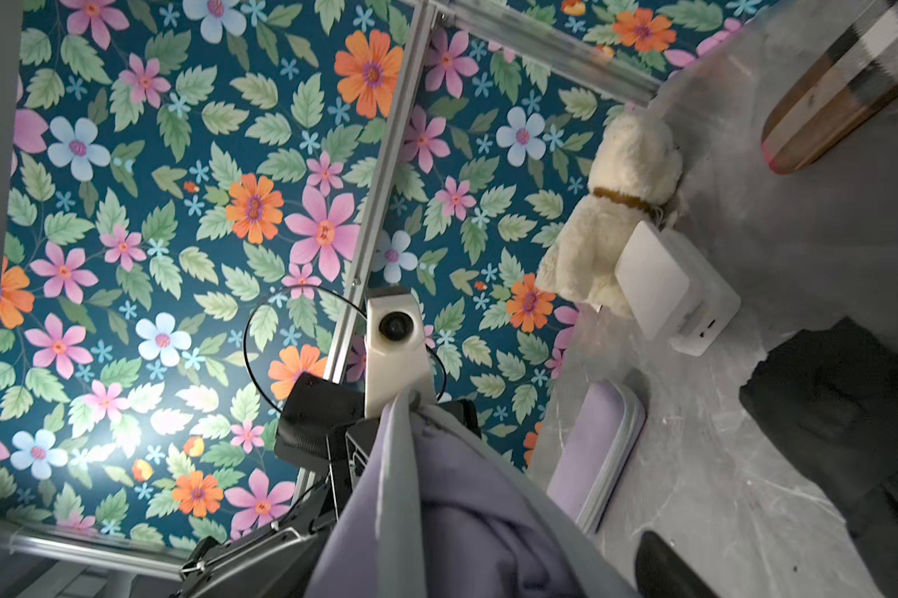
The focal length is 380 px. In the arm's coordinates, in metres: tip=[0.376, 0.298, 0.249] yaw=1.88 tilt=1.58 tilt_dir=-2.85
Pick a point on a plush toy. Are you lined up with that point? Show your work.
Plush toy: at (638, 160)
Spot straight below the gripper: (477, 552)
Gap right in the picture ≈ 0.122 m
Gap up in the picture ≈ 0.404 m
Picture right, in the arm's axes = (cos(yaw), sin(yaw)) = (cos(1.88), sin(1.88)) = (-0.304, 0.953)
Picture up, in the arm's axes = (-sin(yaw), cos(yaw)) = (-0.953, -0.304)
Move = gap right · picture right + gap up · picture up = 0.122 · (-0.304, 0.953) + 0.404 · (-0.953, -0.304) = (-0.422, -0.007) m
New position = tip + move = (0.376, 0.298) + (-0.422, -0.007) = (-0.046, 0.291) m
Length of the move = √((-0.422)² + (-0.007)²) = 0.422 m
Lined up (within 0.02 m)? 0.422 ≥ 0.02, so no
